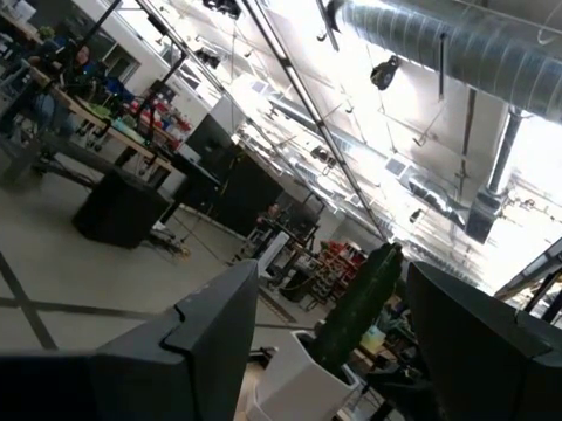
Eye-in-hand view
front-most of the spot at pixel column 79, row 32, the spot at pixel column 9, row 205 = the spot at pixel column 9, row 205
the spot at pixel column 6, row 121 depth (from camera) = 10 ft
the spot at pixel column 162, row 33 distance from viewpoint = 13 ft
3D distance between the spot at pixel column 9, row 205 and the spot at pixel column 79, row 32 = 6 ft
